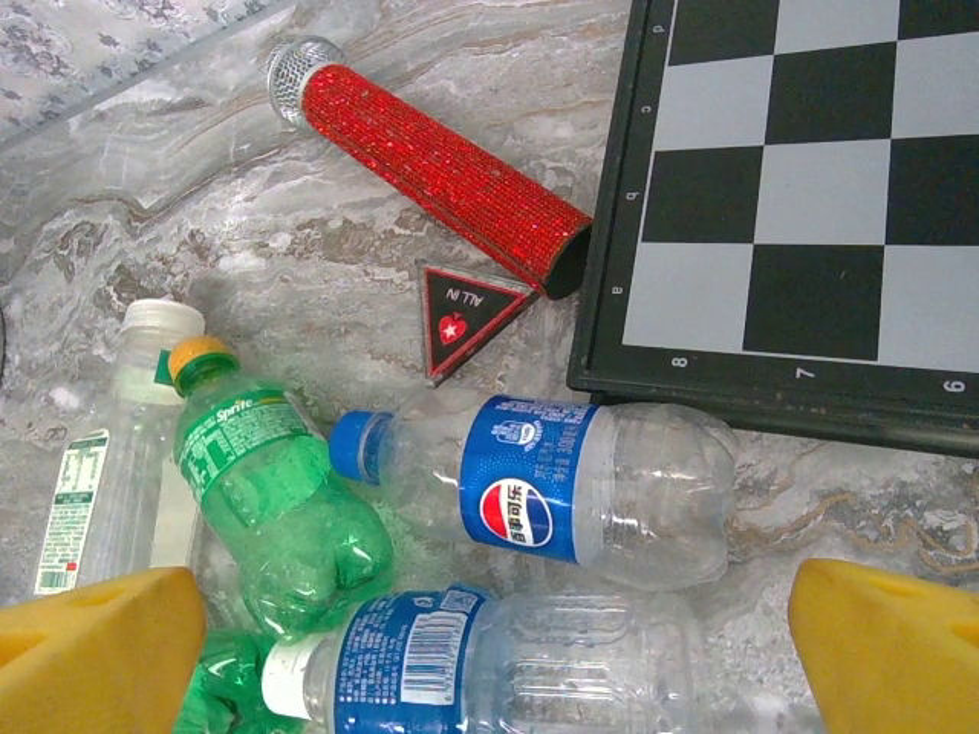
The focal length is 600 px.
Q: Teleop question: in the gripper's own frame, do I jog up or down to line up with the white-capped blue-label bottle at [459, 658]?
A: Down
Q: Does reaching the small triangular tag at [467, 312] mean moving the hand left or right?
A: Left
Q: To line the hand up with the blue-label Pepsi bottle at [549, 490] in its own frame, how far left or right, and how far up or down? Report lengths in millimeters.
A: Right: 18 millimetres / down: 46 millimetres
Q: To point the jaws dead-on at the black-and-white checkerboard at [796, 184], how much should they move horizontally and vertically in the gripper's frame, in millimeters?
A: Right: 107 millimetres / up: 41 millimetres
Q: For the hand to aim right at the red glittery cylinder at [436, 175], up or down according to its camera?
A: Up
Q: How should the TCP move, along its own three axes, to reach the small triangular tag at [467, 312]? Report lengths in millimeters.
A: Left: 12 millimetres / down: 26 millimetres / forward: 200 millimetres
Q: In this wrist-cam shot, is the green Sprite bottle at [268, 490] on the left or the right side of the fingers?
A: Left
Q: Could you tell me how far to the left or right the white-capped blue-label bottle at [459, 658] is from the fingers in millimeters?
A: Left: 11 millimetres
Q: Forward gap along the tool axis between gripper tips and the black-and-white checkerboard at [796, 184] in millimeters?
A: Roughly 147 millimetres
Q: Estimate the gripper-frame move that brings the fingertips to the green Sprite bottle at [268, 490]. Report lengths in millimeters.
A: Left: 90 millimetres / down: 75 millimetres / forward: 127 millimetres
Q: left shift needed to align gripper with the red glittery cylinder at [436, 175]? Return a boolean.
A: True
